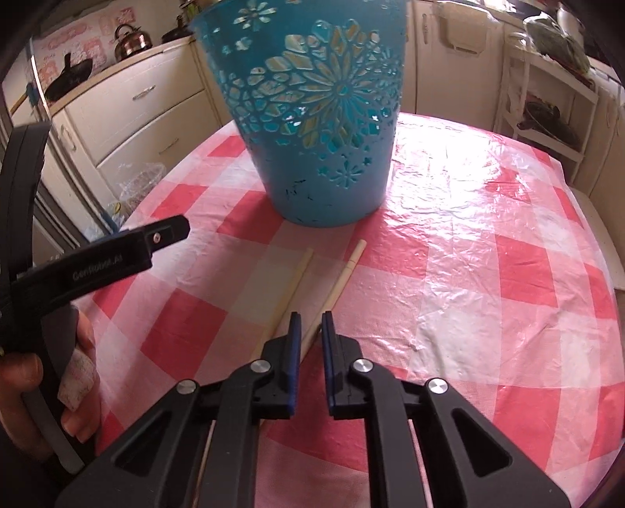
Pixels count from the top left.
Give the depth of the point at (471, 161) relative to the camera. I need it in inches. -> 8.0 inches
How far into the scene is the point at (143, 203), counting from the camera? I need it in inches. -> 9.3 inches
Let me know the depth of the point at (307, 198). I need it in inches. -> 6.0 inches
